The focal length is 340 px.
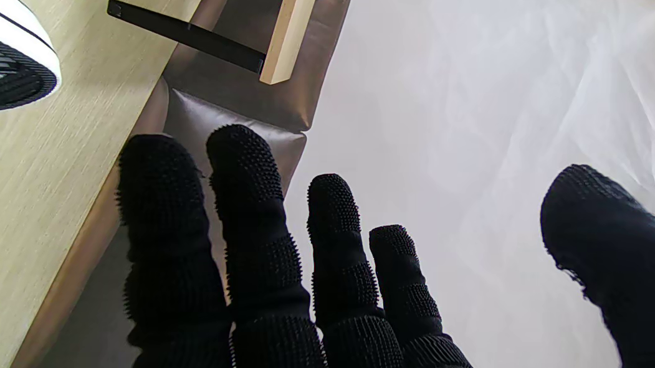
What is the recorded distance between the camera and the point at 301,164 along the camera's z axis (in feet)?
1.721

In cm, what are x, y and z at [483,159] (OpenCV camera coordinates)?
(26.8, -4.3, 57.3)

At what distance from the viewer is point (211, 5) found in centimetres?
54.7

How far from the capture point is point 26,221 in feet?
1.117

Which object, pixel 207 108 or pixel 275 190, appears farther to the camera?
pixel 207 108

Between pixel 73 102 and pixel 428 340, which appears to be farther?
pixel 73 102

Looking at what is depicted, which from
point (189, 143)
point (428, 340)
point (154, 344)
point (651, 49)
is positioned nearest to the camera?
point (154, 344)

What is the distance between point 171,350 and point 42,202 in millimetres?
382

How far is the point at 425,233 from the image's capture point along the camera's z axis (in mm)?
522

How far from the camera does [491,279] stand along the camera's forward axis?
529mm

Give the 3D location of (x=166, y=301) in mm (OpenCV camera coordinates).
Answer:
(-33, 24, 72)

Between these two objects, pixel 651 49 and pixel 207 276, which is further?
pixel 651 49

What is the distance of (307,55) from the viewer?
1.828 feet

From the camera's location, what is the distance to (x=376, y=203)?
0.526 metres

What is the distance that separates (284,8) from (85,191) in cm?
32.4

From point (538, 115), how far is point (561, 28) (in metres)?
0.220

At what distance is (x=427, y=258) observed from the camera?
514 mm

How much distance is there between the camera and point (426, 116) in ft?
1.856

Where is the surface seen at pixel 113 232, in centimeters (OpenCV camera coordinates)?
(-28.7, 6.6, 47.0)

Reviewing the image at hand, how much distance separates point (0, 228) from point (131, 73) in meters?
0.226

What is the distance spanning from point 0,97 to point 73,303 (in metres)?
0.339

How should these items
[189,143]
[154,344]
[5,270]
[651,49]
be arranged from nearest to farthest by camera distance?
[154,344] < [5,270] < [189,143] < [651,49]

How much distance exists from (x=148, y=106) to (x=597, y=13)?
0.923 m
